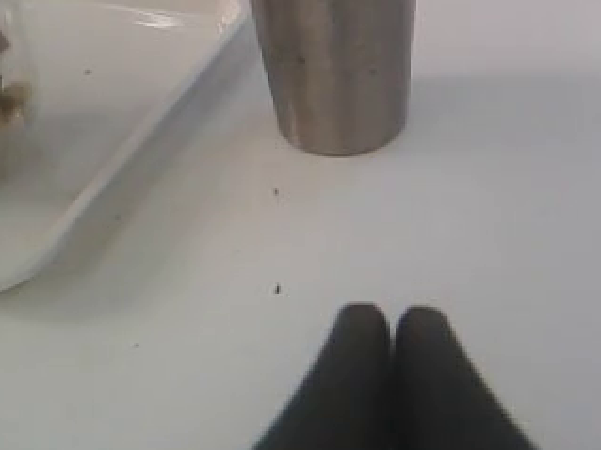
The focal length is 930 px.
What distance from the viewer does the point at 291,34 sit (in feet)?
1.200

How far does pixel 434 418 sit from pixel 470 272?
265mm

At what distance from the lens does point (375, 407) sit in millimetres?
94

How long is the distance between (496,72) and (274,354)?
8.18 inches

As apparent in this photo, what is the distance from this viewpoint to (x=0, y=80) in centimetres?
39.2

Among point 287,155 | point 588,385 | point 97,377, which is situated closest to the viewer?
point 588,385

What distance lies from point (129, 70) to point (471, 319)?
24.2 cm

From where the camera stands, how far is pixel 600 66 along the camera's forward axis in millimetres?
455

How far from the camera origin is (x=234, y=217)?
387mm

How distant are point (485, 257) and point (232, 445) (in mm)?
121

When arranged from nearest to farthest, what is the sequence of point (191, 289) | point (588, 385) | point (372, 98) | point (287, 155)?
point (588, 385) < point (191, 289) < point (372, 98) < point (287, 155)

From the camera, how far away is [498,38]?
1.589 ft

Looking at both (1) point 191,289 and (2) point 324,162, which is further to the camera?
(2) point 324,162

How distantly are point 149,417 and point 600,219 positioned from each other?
0.618ft

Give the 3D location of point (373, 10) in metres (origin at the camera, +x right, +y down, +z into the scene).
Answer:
(0.028, -0.084, 0.356)

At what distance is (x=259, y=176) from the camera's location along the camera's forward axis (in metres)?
0.408

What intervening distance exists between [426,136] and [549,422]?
163mm

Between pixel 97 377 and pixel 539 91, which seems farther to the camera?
pixel 539 91

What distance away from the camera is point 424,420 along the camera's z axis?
0.087 metres

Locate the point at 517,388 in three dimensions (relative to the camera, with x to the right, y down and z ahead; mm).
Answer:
(71, 54, 306)

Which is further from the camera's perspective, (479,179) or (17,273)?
(479,179)

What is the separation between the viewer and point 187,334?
34.0cm

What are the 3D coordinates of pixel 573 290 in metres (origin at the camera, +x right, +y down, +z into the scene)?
(0.100, 0.024, 0.338)
